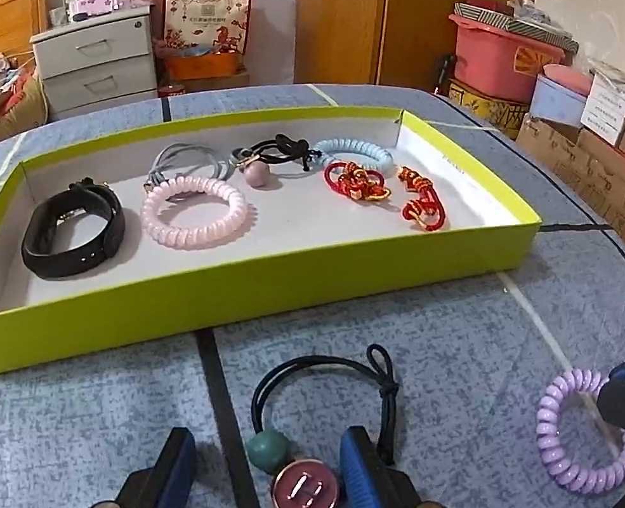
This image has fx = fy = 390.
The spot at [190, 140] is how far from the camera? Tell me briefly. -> Approximately 24.3 cm.
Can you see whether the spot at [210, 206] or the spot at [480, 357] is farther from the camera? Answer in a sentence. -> The spot at [210, 206], it's more distant.
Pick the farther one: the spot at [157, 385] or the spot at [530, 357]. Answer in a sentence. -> The spot at [530, 357], it's more distant.
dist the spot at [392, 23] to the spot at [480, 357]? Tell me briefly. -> 106.9 cm
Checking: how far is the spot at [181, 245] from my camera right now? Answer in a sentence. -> It's 17.9 cm away.
